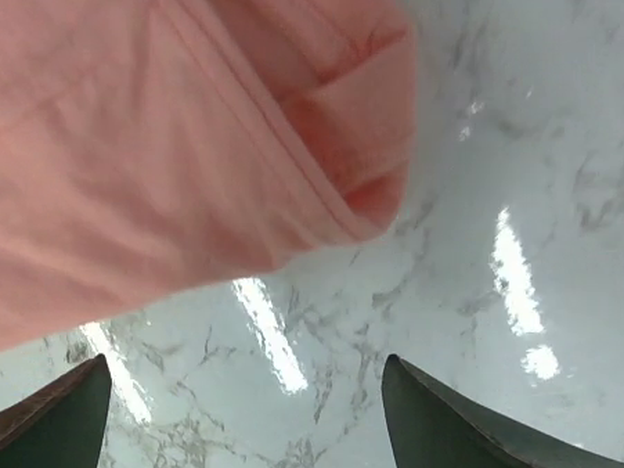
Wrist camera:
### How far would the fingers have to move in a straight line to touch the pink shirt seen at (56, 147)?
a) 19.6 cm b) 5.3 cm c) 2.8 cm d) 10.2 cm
d

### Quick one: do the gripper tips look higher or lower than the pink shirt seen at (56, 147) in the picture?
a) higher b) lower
b

